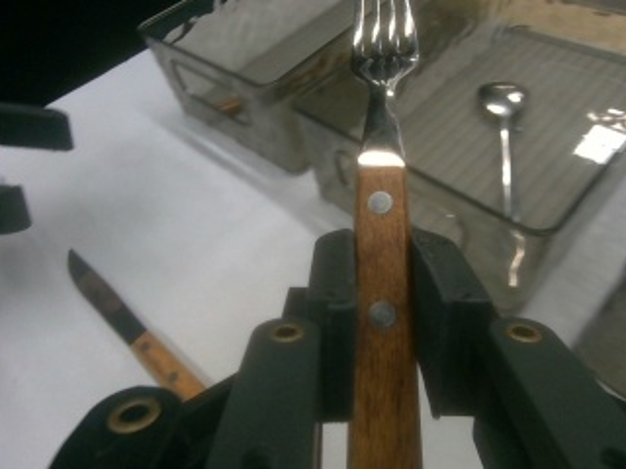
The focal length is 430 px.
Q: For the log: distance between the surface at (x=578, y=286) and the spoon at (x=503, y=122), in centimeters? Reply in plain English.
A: The direct distance between the surface at (x=578, y=286) and the spoon at (x=503, y=122) works out to 13.7 centimeters.
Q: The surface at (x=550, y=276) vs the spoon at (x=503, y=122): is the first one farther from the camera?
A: No.
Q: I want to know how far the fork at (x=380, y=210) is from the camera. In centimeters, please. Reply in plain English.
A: The distance between the lens and the fork at (x=380, y=210) is 8.7 centimeters.
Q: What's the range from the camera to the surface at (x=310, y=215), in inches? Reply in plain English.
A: The surface at (x=310, y=215) lies at roughly 11.3 inches from the camera.
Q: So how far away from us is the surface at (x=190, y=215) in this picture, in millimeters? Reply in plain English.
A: Seen from the camera, the surface at (x=190, y=215) lies at a depth of 308 millimeters.
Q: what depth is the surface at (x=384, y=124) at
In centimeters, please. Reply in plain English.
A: The range from the camera to the surface at (x=384, y=124) is 10.6 centimeters.
